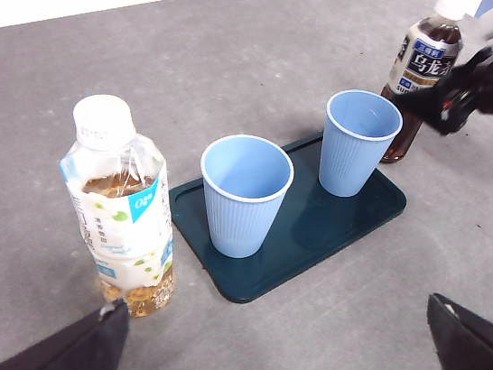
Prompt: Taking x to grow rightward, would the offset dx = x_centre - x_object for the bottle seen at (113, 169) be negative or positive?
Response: Positive

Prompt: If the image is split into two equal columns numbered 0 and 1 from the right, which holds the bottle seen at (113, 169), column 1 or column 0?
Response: Column 1

